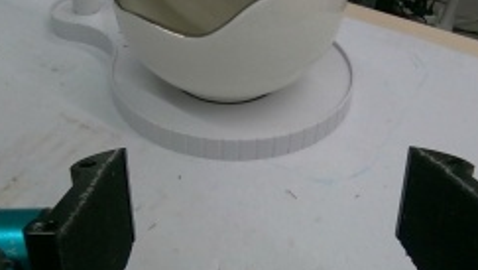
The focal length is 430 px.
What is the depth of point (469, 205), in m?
0.083
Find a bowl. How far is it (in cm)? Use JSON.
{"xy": [229, 32], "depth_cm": 20.3}
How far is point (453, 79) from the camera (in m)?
0.314
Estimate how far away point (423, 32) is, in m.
0.364
